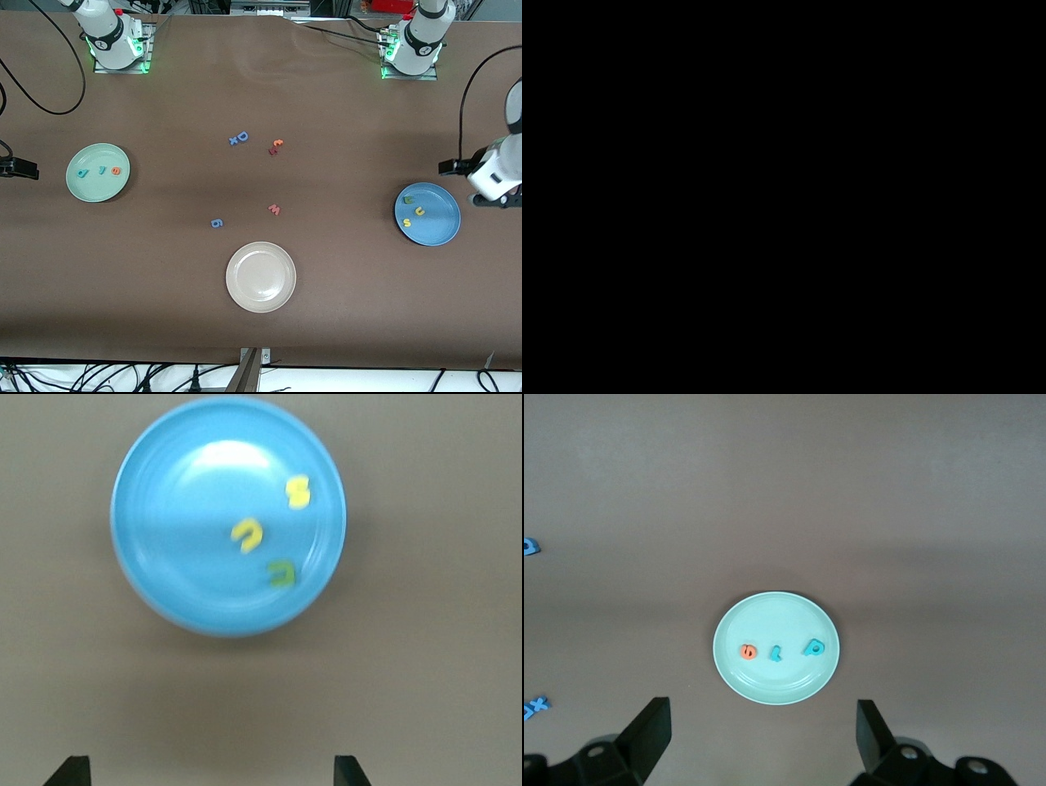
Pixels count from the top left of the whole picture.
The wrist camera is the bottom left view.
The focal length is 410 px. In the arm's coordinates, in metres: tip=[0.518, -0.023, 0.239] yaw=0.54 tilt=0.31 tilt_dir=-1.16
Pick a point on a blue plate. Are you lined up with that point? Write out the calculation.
Blue plate: at (183, 551)
Spot straight below the gripper: (237, 577)
Offset right in the picture: about -0.048 m
Offset up in the picture: about 0.025 m
Picture right, in the arm's axes = (cos(yaw), sin(yaw)) = (cos(0.54), sin(0.54)) = (0.858, 0.514)
Picture up, in the arm's axes = (-sin(yaw), cos(yaw)) = (-0.514, 0.858)
Move = offset right * picture right + offset up * picture up = -0.048 * (0.858, 0.514) + 0.025 * (-0.514, 0.858) = (-0.054, -0.003) m
New position = tip + move = (0.518, -0.023) + (-0.054, -0.003) = (0.464, -0.026) m
Distance to move = sqrt((-0.054)^2 + (-0.003)^2) = 0.054 m
Lined up (within 0.02 m)? 0.054 >= 0.02, so no
